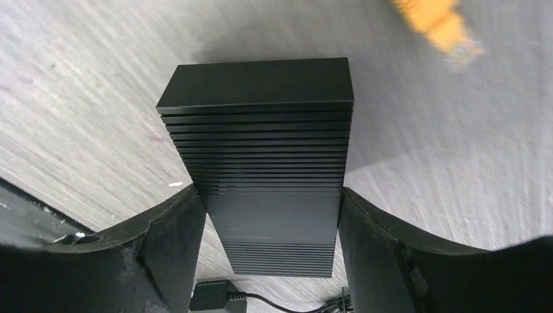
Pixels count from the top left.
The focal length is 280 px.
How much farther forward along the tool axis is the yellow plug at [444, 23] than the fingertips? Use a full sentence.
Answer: Along where the gripper points, the separation between its tips and the yellow plug at [444, 23] is 1.8 centimetres.
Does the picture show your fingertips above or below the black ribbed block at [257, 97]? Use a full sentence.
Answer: In the picture, the fingertips are below the black ribbed block at [257, 97].
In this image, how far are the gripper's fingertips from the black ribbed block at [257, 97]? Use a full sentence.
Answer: The distance from the fingertips to the black ribbed block at [257, 97] is 6.5 centimetres.
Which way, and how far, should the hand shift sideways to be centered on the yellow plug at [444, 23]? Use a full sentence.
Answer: Measured left/right from the fingertips, the yellow plug at [444, 23] sits 6.2 centimetres right.
